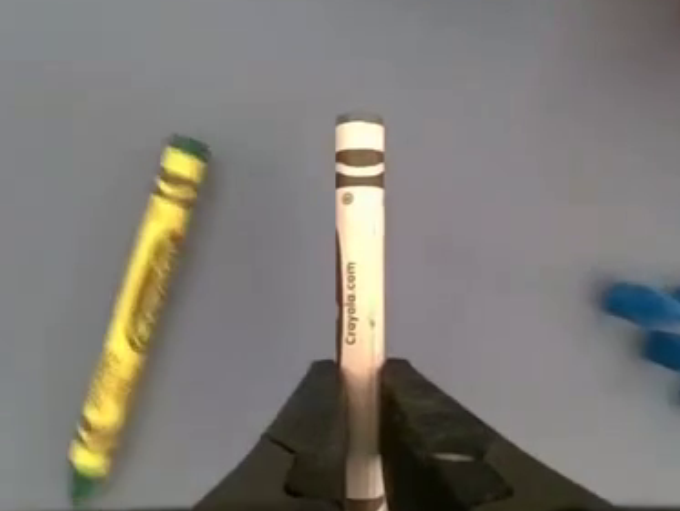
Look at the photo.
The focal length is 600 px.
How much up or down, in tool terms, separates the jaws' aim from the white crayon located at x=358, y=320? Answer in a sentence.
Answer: The TCP, moving up or down in the tool frame to center on the white crayon located at x=358, y=320, needs to go 2cm up.
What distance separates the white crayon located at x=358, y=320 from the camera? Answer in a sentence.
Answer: Seen from the camera, the white crayon located at x=358, y=320 lies at a depth of 10cm.
